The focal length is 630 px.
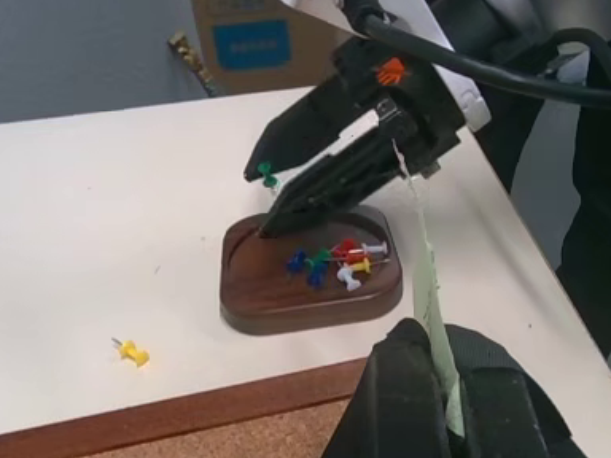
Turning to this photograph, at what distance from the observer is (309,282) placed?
0.293 metres

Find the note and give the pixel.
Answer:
(425, 248)

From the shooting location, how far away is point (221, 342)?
29.4 centimetres

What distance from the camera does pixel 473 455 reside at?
6.2 cm

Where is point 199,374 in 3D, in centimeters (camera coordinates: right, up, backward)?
(-4.6, -6.4, -27.7)

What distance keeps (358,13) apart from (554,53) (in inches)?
3.98

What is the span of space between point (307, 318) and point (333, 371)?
38mm

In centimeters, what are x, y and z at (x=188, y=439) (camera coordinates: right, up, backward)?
(-4.3, -7.8, -23.2)

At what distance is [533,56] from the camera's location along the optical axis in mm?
268

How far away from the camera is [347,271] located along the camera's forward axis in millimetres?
293

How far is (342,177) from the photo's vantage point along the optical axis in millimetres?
295

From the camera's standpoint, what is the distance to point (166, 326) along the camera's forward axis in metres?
0.310

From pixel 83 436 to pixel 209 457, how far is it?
0.052 m

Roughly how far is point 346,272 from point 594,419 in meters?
0.125

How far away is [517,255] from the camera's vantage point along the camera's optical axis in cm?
31.2

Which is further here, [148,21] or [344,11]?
[148,21]

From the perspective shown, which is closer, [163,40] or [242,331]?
[242,331]

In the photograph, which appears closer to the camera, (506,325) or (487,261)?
(506,325)
